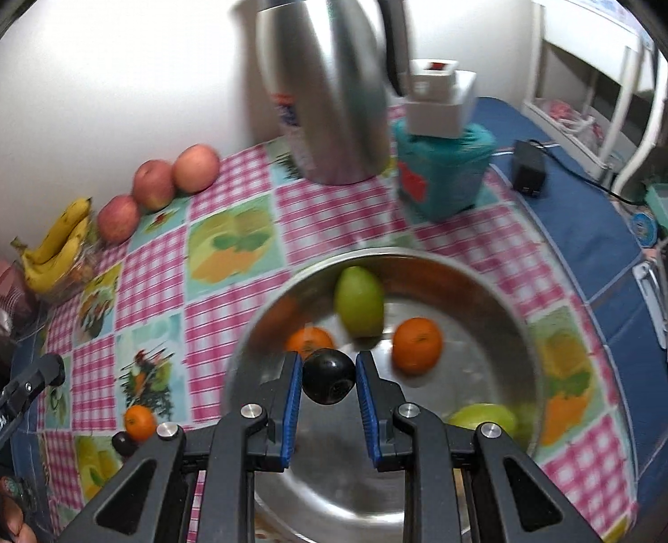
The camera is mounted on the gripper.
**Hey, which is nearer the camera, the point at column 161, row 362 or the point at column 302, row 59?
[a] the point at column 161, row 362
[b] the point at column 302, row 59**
b

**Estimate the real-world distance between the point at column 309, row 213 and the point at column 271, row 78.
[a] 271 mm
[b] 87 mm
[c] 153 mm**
c

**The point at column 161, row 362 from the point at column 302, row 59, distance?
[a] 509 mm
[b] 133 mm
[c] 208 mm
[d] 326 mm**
d

